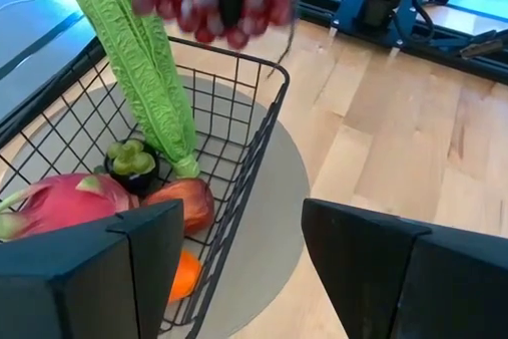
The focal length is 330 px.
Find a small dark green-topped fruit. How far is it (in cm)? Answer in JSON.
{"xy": [132, 157], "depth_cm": 32.7}
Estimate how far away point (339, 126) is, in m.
0.458
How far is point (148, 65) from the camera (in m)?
0.325
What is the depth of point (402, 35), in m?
0.543
